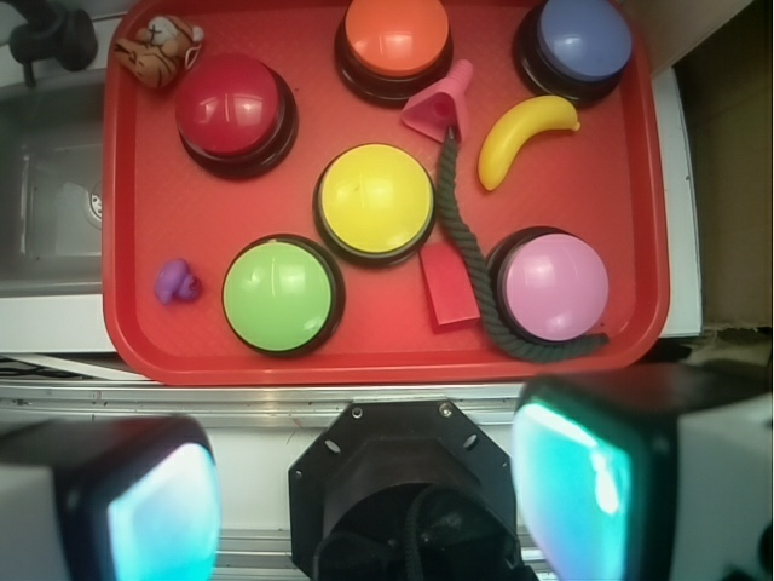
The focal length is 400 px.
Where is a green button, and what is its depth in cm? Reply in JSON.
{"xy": [283, 294], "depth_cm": 25.6}
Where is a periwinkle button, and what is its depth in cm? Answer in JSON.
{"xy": [585, 39], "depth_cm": 26.1}
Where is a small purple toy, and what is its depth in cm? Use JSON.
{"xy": [178, 281], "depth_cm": 26.5}
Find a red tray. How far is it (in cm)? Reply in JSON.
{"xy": [134, 242], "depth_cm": 28.8}
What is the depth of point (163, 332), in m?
0.288
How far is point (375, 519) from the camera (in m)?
0.203
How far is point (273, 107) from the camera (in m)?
0.261
